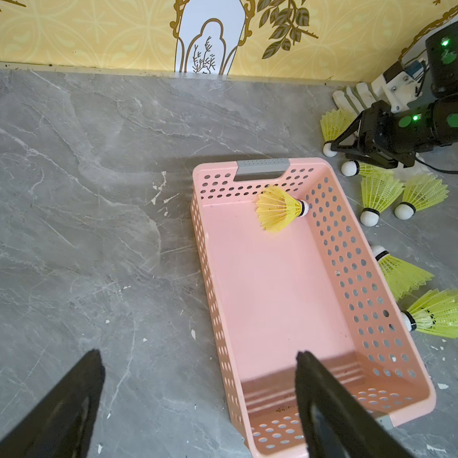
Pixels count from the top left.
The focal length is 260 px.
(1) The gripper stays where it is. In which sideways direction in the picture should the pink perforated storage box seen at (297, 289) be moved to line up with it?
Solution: left
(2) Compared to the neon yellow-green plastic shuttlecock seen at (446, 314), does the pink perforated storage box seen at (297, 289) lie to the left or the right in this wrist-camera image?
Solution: left
